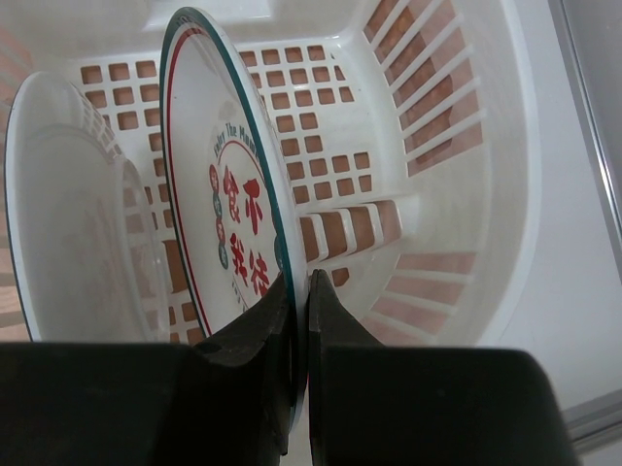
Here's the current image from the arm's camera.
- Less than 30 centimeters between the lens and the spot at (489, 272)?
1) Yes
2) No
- 1)
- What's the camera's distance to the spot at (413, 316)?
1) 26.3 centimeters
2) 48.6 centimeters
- 1)
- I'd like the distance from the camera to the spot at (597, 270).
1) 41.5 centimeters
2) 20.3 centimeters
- 1)
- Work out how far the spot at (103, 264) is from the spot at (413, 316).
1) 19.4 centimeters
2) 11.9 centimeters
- 1)
